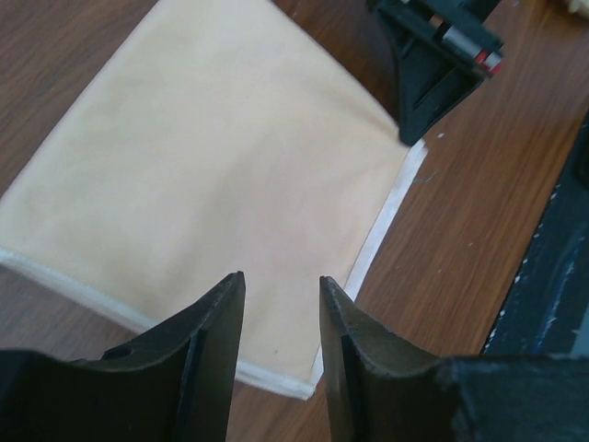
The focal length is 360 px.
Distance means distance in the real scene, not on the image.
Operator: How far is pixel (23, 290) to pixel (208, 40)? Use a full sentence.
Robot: The Euclidean distance from pixel (23, 290) to pixel (208, 40) measures 20.8 cm.
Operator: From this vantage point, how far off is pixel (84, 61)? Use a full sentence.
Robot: The camera is separated from pixel (84, 61) by 23.3 cm.
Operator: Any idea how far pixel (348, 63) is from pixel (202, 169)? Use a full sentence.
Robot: The direct distance between pixel (348, 63) and pixel (202, 169) works out to 16.2 cm.
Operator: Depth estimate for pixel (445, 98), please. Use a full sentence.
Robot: In this image, the depth of pixel (445, 98) is roughly 28.9 cm.
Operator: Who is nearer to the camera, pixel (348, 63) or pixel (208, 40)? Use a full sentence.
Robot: Depth-wise, of pixel (348, 63) and pixel (208, 40), the nearer is pixel (208, 40).
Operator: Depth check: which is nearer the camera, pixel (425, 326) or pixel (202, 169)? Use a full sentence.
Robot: From the camera's viewpoint, the closer of pixel (425, 326) and pixel (202, 169) is pixel (202, 169).
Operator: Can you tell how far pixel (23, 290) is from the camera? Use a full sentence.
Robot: From the lens, pixel (23, 290) is about 21.1 cm away.
